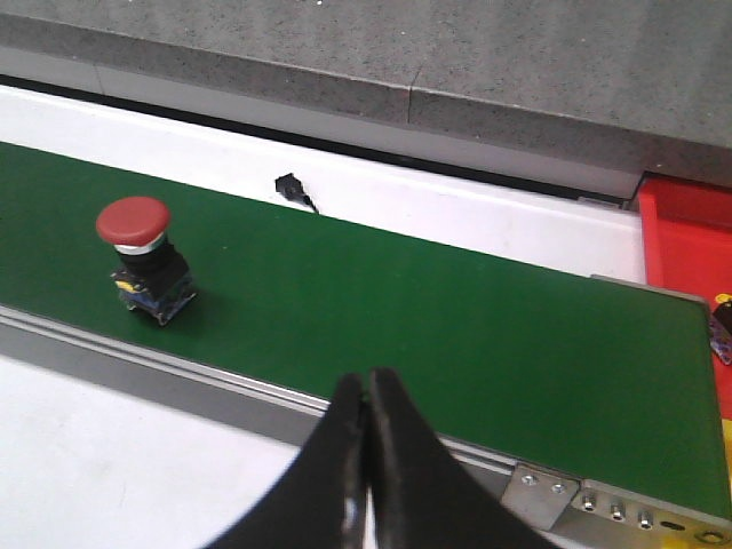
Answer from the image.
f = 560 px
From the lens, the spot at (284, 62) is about 21.3 in away.
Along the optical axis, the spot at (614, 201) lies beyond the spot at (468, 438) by 9.9 in.
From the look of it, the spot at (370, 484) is 3.7 in from the camera.
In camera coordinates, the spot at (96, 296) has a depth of 14.4 in.
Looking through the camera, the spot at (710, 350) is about 14.0 in away.
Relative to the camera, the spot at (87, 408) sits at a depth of 15.2 in.
